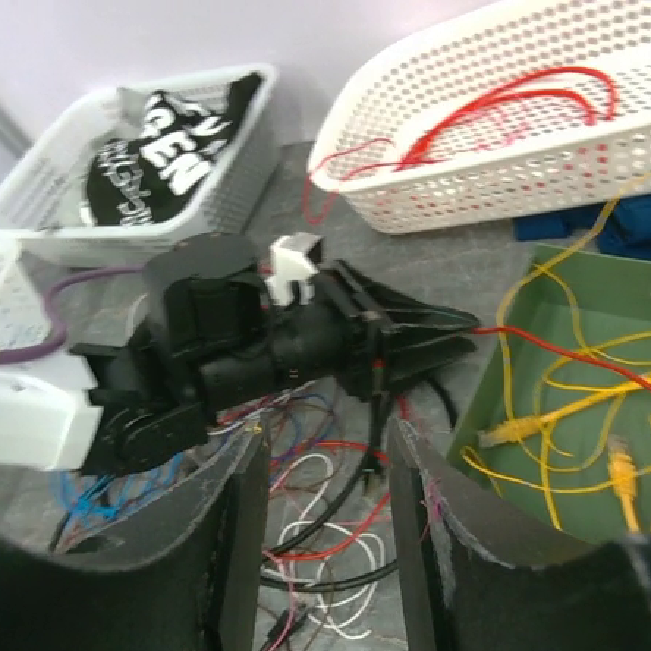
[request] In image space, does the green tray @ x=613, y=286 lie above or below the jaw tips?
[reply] Above.
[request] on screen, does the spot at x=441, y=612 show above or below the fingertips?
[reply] Below.
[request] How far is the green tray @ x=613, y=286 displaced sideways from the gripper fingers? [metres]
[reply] 0.204 meters to the right.
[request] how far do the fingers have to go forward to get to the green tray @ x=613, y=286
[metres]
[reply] Approximately 0.221 meters.
